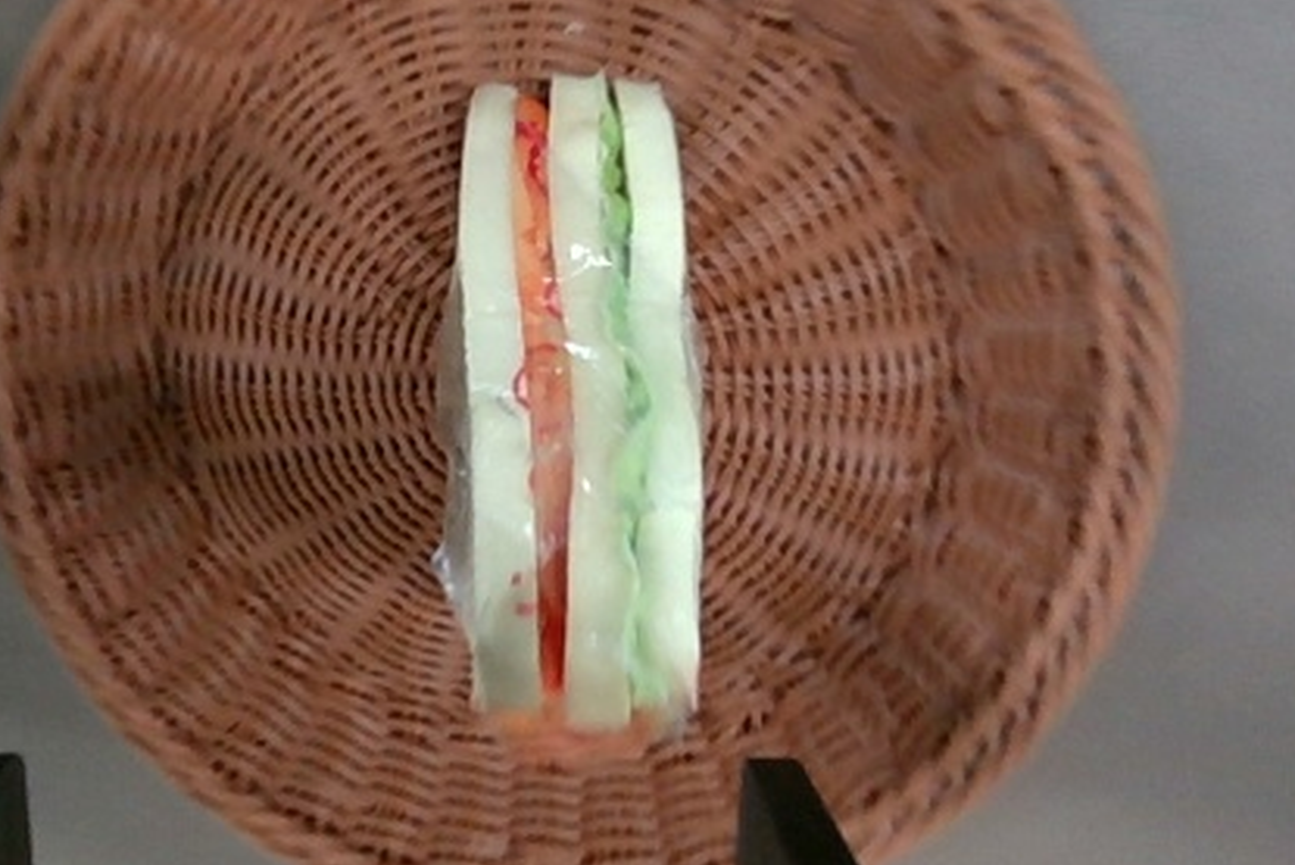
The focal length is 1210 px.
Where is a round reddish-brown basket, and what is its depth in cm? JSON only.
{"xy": [198, 407], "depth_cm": 35.5}
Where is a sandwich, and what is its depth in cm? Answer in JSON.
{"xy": [575, 451], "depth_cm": 24.2}
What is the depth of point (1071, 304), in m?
0.272
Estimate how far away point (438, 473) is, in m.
0.342
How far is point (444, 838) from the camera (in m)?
0.338
